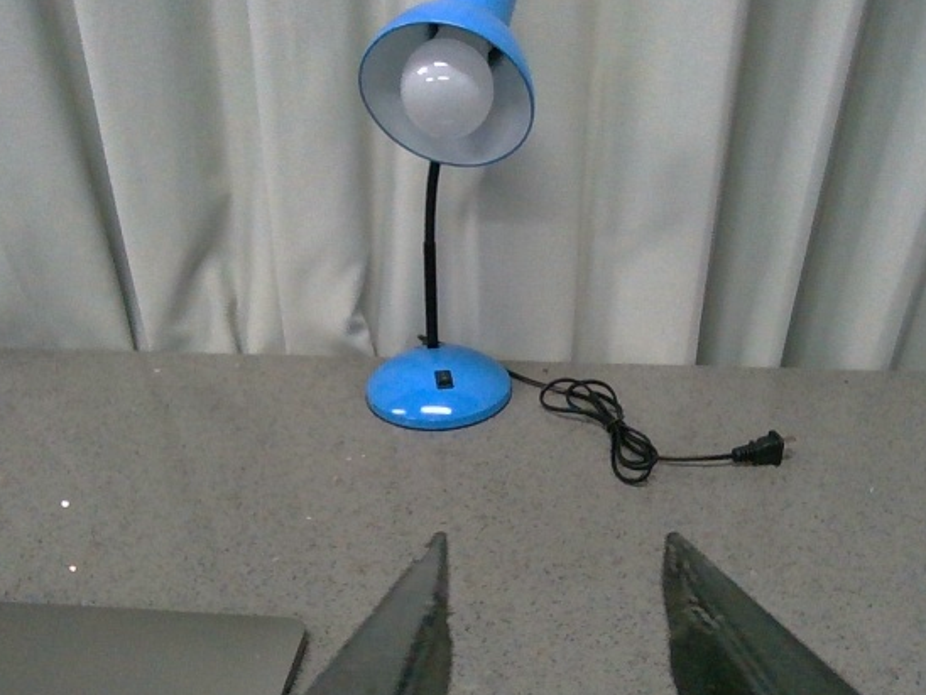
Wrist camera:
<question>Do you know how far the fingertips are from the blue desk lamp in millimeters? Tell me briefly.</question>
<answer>I estimate 371 mm.</answer>
